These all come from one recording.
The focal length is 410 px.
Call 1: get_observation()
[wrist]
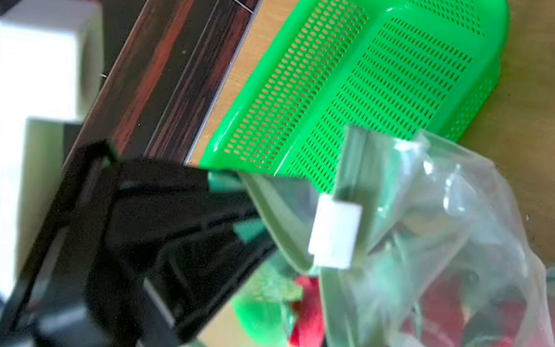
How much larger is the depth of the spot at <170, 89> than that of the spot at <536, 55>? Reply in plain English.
The additional distance from the camera to the spot at <170, 89>, beyond the spot at <536, 55>, is 44.1 cm.
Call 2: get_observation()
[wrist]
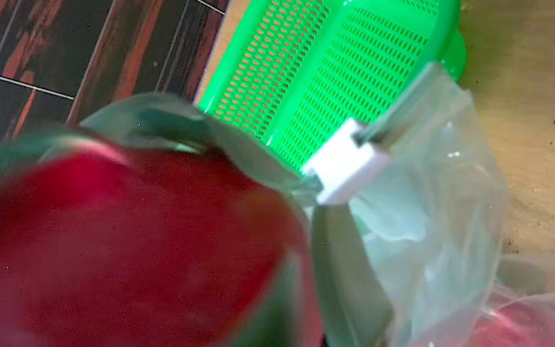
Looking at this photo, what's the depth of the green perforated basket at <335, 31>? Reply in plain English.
In this image, the depth of the green perforated basket at <335, 31> is roughly 47.4 cm.
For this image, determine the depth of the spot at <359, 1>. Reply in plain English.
Relative to the camera, the spot at <359, 1> sits at a depth of 45.0 cm.
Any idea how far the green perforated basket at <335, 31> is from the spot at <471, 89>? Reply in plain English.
The vector from the green perforated basket at <335, 31> to the spot at <471, 89> has a length of 19.6 cm.
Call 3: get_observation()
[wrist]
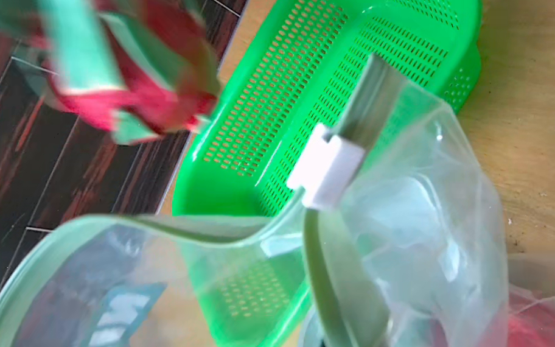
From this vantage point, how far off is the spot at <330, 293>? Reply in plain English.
Looking through the camera, the spot at <330, 293> is about 8.5 cm away.
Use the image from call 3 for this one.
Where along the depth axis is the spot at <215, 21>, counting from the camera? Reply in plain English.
Looking through the camera, the spot at <215, 21> is about 80.1 cm away.
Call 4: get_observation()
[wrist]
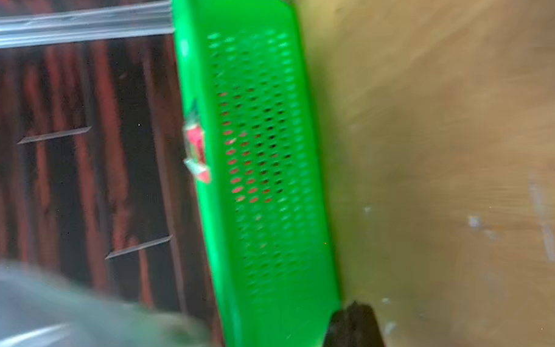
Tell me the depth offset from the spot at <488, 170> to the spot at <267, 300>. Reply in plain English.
Subtracting the depth of the spot at <488, 170> from that of the spot at <267, 300> gives 19.7 cm.
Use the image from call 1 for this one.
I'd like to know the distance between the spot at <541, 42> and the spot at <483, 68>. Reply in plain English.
The distance from the spot at <541, 42> to the spot at <483, 68> is 11.3 cm.
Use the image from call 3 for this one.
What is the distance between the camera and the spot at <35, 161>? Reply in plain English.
The spot at <35, 161> sits 72.4 cm from the camera.
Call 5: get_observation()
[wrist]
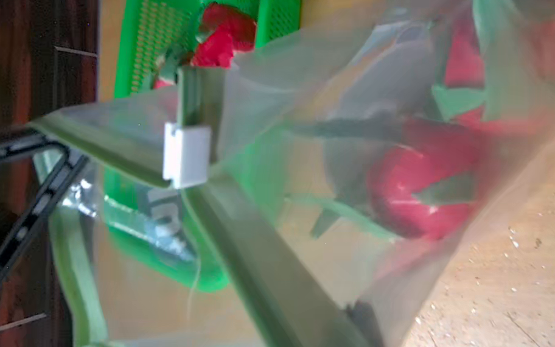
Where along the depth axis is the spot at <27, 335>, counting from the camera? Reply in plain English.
From the lens, the spot at <27, 335> is about 84.1 cm away.
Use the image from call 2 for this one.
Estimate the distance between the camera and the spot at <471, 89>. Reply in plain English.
Measured from the camera, the spot at <471, 89> is 33.3 cm away.
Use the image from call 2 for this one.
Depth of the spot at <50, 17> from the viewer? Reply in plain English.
The spot at <50, 17> appears at a camera distance of 65.9 cm.
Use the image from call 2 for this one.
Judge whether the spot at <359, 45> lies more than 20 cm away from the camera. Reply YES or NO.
YES
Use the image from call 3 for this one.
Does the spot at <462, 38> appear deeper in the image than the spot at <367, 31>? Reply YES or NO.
NO
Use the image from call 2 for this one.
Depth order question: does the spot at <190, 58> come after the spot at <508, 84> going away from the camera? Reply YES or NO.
YES
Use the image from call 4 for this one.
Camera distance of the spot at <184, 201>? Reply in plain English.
From where the picture was taken, the spot at <184, 201> is about 89.7 cm away.
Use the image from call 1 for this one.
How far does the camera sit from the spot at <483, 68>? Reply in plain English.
In camera coordinates, the spot at <483, 68> has a depth of 29.7 cm.
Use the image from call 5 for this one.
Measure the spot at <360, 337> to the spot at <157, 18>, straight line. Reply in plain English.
From the spot at <360, 337> to the spot at <157, 18> it is 58.0 cm.
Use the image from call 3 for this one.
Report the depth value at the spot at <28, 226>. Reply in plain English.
Seen from the camera, the spot at <28, 226> lies at a depth of 75.2 cm.
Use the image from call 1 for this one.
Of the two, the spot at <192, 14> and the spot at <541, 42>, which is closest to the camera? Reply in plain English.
Between the spot at <192, 14> and the spot at <541, 42>, the one that comes first in depth is the spot at <541, 42>.
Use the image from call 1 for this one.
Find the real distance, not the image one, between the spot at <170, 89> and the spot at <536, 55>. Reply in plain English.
The actual distance between the spot at <170, 89> and the spot at <536, 55> is close to 62.9 cm.
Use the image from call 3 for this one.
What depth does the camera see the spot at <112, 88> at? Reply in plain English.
The spot at <112, 88> lies at roughly 24.1 cm from the camera.
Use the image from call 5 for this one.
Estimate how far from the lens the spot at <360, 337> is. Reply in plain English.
The camera is separated from the spot at <360, 337> by 8.7 cm.
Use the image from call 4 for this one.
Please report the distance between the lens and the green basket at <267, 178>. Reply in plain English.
The camera's distance to the green basket at <267, 178> comes out to 35.2 cm.
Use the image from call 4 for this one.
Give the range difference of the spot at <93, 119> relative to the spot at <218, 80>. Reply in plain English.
Relative to the spot at <218, 80>, the spot at <93, 119> is further back by 54.8 cm.
